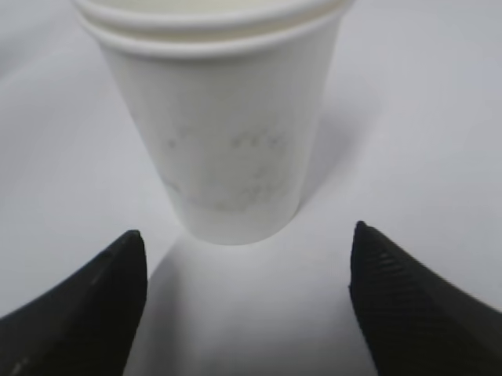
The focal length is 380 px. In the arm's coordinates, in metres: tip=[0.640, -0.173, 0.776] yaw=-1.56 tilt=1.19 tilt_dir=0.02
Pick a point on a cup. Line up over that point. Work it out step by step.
Cup: at (224, 133)
Spot straight below the gripper: (249, 279)
Offset right in the image ~ -0.006 m
Offset up in the image ~ 0.009 m
Image right, in the arm's axes = (cos(yaw), sin(yaw)) = (cos(-1.56), sin(-1.56)) = (0.011, -1.000)
Image up, in the arm's axes = (-sin(yaw), cos(yaw)) = (1.000, 0.011)
Move = offset right * image right + offset up * image up = -0.006 * (0.011, -1.000) + 0.009 * (1.000, 0.011) = (0.009, 0.006) m
New position = tip + move = (0.640, -0.173) + (0.009, 0.006) = (0.649, -0.167) m
Length of the move = sqrt(0.009**2 + 0.006**2) = 0.011 m
Lined up to begin with (within 0.02 m)? 0.011 < 0.02, so yes
